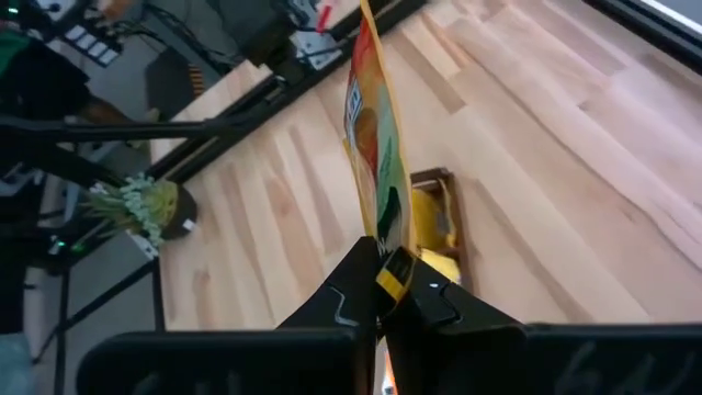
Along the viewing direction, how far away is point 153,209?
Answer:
About 537mm.
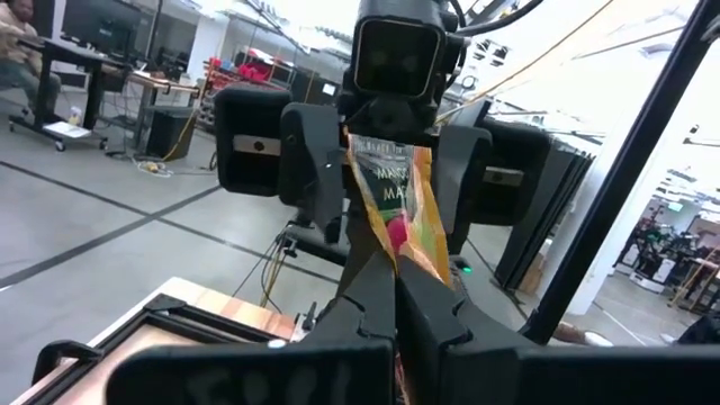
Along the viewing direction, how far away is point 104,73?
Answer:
About 3609mm.
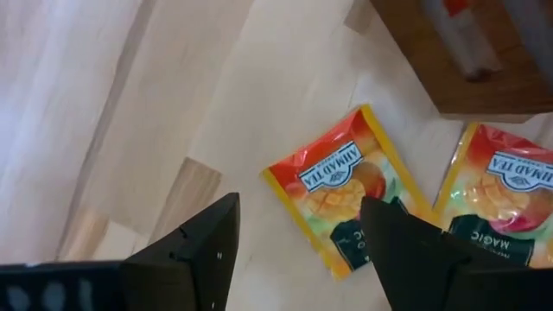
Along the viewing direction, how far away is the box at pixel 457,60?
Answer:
About 110mm.
